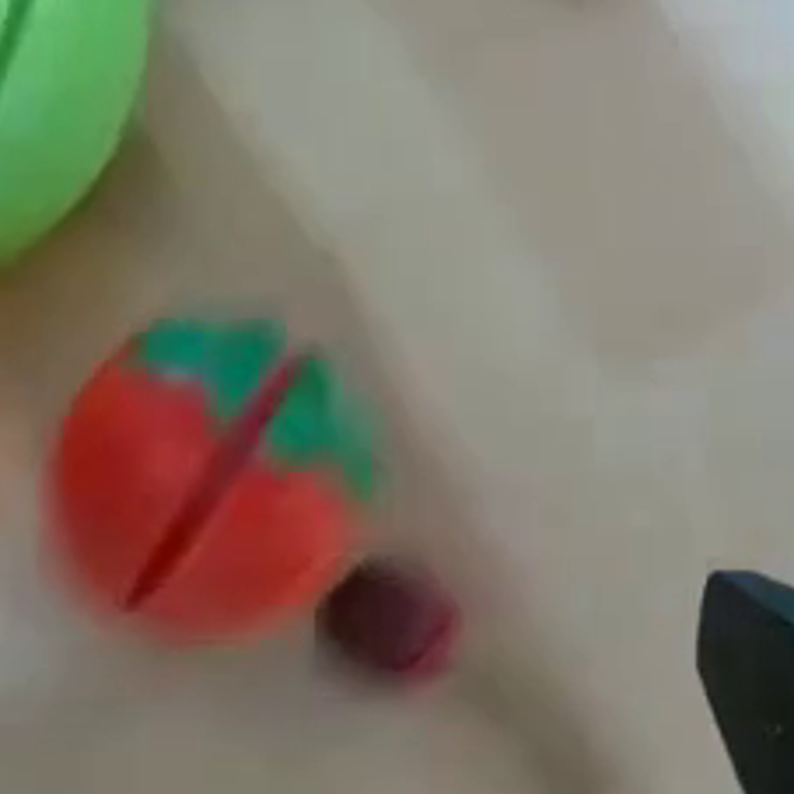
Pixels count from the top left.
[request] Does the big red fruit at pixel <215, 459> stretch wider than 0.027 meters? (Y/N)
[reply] Y
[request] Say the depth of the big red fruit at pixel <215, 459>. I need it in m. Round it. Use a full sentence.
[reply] Seen from the camera, the big red fruit at pixel <215, 459> lies at a depth of 0.14 meters.
